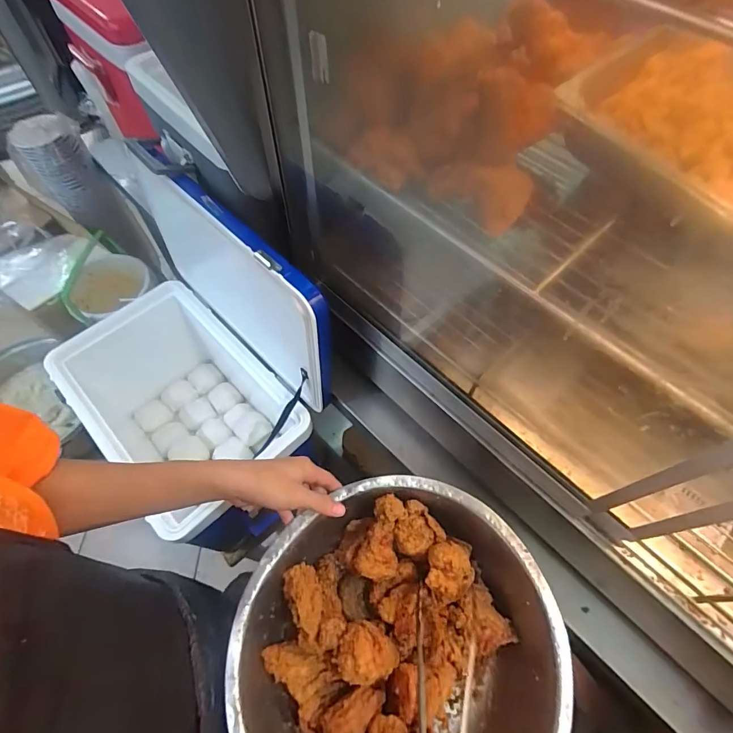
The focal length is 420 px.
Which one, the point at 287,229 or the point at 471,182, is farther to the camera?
the point at 287,229

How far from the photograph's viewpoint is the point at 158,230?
3.536 feet

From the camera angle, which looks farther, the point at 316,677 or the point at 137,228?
the point at 137,228

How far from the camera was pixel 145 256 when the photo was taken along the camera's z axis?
44.83 inches

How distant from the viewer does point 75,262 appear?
1092mm

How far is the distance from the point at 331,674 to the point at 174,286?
0.786m

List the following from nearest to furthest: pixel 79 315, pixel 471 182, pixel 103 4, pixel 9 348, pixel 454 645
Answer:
pixel 471 182 → pixel 454 645 → pixel 103 4 → pixel 79 315 → pixel 9 348

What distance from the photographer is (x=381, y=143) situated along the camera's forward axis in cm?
51.8

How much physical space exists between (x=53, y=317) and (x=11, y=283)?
131 mm

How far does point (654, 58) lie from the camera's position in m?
0.522

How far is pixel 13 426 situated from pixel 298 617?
0.369 m

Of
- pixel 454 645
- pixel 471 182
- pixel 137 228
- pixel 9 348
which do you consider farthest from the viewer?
pixel 9 348

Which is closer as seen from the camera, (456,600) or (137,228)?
(456,600)

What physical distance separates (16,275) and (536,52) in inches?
48.35

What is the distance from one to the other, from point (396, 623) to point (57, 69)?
2.210 metres

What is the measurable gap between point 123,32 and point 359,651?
2.974 feet

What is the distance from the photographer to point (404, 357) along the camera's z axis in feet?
2.025

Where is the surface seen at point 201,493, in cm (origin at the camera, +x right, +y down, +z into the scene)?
(-17.4, 13.5, 44.1)

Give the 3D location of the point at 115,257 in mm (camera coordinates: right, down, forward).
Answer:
(-644, -279, 1068)

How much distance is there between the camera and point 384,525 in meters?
0.545

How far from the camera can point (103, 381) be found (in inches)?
35.37

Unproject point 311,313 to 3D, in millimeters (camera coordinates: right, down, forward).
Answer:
(-72, -70, 549)

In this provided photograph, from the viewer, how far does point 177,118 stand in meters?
0.605
